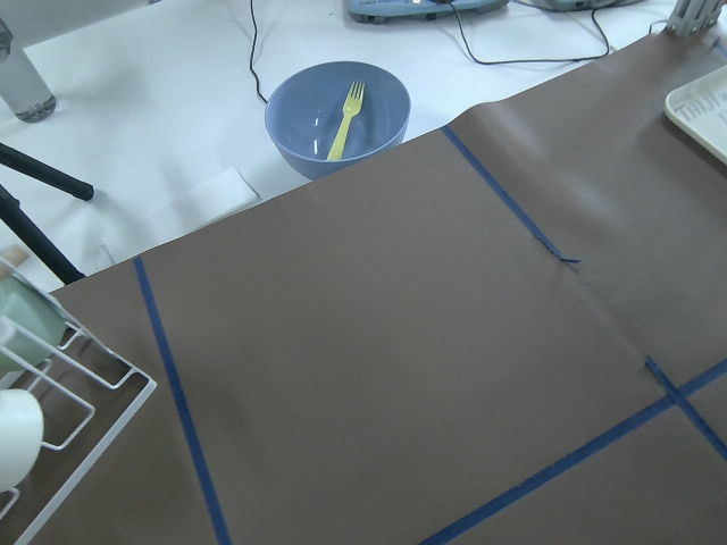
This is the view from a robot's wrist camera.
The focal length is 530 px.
> So how far is the spot at pixel (x=52, y=365) from the spot at pixel (x=184, y=149)? Measure in centimetres.
Just about 41.0 centimeters.
> Which is further into the scene, the spot at pixel (x=558, y=209) or the spot at pixel (x=532, y=457)?
The spot at pixel (x=558, y=209), it's more distant.
> How far is the spot at pixel (x=532, y=457) away from the spot at pixel (x=670, y=304)? Measure in centimetres.
It's about 21.3 centimeters.
> distance from camera to the spot at pixel (x=345, y=447)? Measure in centimetres.
46.4 centimeters, roughly.
